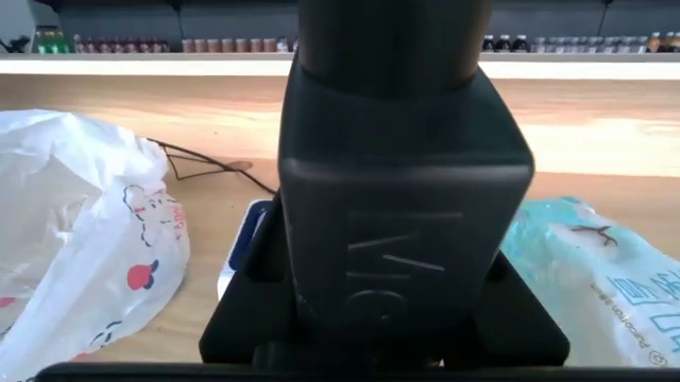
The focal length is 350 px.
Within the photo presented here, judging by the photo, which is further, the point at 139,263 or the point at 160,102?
the point at 160,102

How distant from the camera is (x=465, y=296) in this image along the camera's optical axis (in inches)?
2.63

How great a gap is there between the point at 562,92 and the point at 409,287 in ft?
1.800

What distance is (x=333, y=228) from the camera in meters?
0.054

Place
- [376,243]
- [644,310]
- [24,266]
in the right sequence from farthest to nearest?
[24,266]
[644,310]
[376,243]

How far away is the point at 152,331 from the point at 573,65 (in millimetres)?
504

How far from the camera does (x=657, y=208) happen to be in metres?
0.446

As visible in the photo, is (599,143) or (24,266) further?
(599,143)

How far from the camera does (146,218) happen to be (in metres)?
0.297

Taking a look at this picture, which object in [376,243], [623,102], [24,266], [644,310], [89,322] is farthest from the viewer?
[623,102]

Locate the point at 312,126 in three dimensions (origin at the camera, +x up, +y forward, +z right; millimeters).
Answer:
(10, 52, -4)

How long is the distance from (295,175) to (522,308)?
0.060 m

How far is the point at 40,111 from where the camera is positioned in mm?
351

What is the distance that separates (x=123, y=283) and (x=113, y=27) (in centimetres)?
206.0

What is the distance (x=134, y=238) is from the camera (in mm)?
283

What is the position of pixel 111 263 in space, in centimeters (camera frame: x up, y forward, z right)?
(-5.5, 26.1, -17.2)

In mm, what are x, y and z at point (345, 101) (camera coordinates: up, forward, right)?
(15, 56, 1)

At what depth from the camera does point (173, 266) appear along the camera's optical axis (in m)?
0.306

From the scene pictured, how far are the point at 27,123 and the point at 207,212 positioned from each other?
0.672ft

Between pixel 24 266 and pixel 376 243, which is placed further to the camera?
pixel 24 266

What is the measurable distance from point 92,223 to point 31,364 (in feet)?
0.334

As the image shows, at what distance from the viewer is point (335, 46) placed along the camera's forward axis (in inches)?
2.11

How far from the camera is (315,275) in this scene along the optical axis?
0.063m
